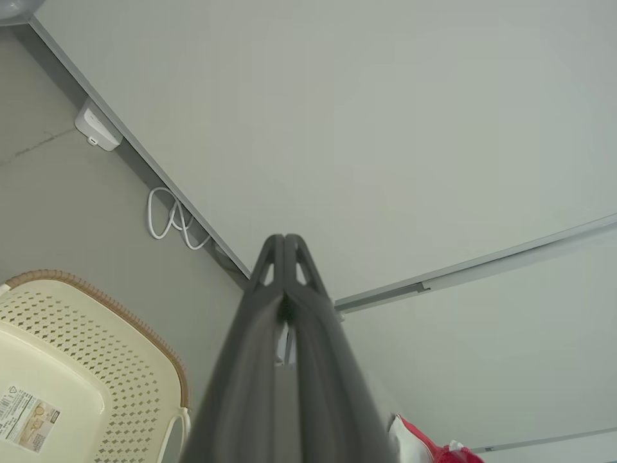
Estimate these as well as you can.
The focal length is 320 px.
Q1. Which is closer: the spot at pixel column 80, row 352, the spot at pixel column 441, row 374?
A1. the spot at pixel column 80, row 352

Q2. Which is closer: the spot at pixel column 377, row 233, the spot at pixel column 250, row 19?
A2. the spot at pixel column 250, row 19

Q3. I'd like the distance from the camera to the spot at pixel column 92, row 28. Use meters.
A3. 0.531 meters

